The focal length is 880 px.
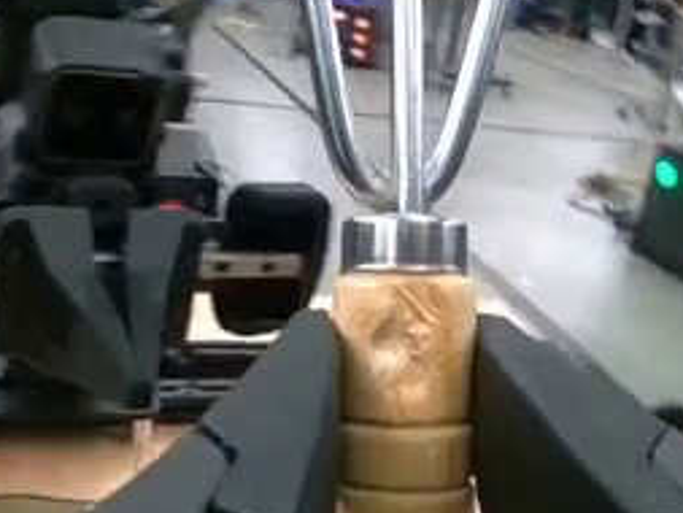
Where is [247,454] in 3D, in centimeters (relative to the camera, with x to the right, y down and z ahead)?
(-0.8, 1.6, 7.0)

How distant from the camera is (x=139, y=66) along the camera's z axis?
12.39 inches

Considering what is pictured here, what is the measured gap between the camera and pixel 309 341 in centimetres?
9.6

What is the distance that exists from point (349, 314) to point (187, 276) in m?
0.210

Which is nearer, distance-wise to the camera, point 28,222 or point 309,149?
point 28,222

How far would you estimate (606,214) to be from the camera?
4197 millimetres

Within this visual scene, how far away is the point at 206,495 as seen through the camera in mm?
64

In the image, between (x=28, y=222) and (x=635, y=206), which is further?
(x=635, y=206)

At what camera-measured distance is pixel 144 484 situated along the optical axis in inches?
2.57

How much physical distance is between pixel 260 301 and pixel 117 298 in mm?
83

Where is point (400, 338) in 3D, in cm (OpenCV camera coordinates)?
(0.6, 0.9, 9.7)

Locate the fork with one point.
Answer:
[398,47]

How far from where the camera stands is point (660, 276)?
11.794ft

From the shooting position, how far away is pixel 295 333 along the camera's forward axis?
9.9cm

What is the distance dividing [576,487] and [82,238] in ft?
0.825

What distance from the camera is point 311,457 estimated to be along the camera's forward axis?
74 millimetres

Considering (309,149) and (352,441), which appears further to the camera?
(309,149)

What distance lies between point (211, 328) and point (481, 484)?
54.3 centimetres
